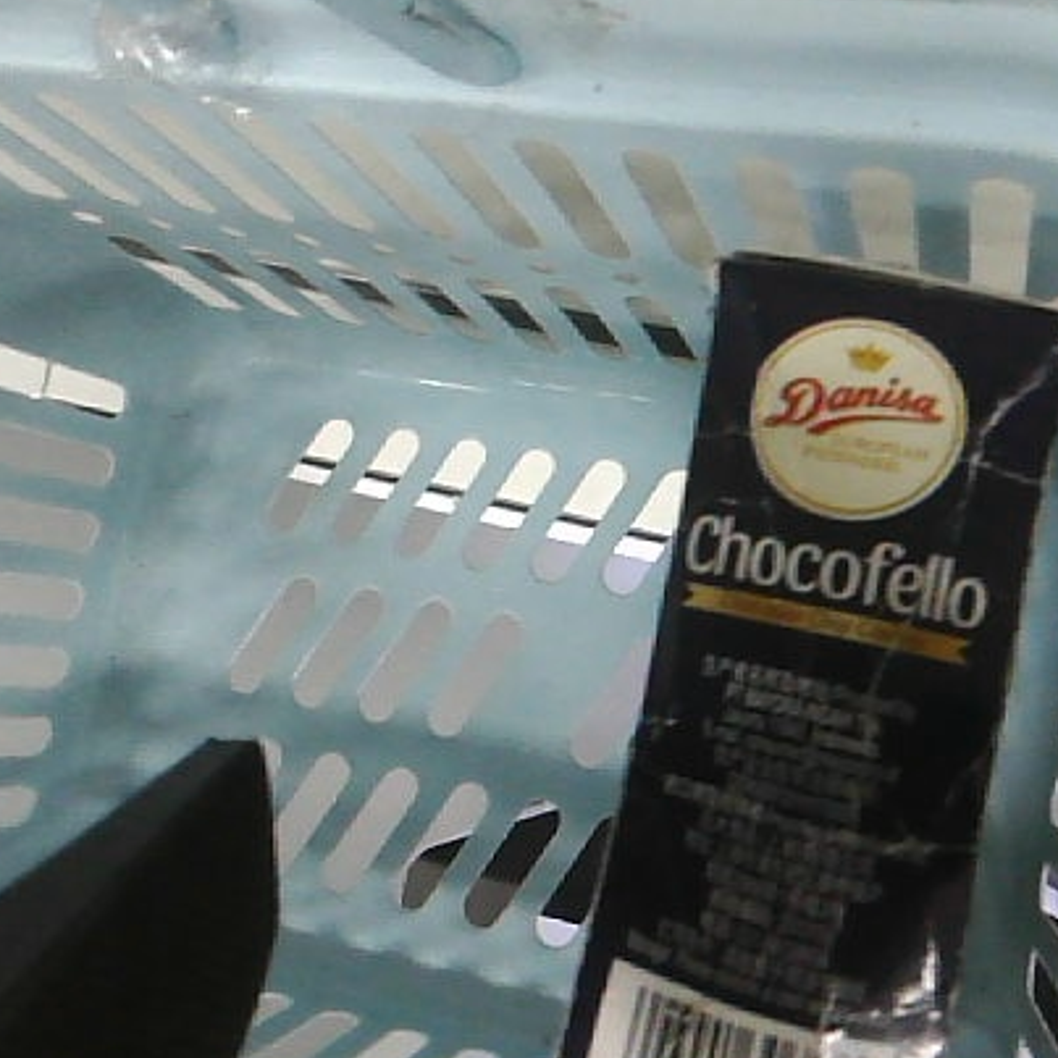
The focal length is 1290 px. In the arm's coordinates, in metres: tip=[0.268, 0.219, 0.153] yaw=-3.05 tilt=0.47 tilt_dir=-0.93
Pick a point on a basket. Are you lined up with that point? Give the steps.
Basket: pixel (266, 342)
Going straight down, the gripper lands at: (705, 797)
Gap right in the image ≈ -0.150 m
Gap up in the image ≈ 0.076 m
Image right, in the arm's axes = (cos(yaw), sin(yaw)) = (cos(-3.05), sin(-3.05)) = (-0.996, -0.091)
Image up, in the arm's axes = (-sin(yaw), cos(yaw)) = (0.091, -0.996)
Move = gap right × image right + gap up × image up = -0.150 × (-0.996, -0.091) + 0.076 × (0.091, -0.996) = (0.156, -0.062) m
Target = tip + move = (0.268, 0.219) + (0.156, -0.062) = (0.424, 0.157) m
Length of the move = √(0.156² + (-0.062)²) = 0.168 m
Lined up (within 0.02 m)? 0.168 ≥ 0.02, so no
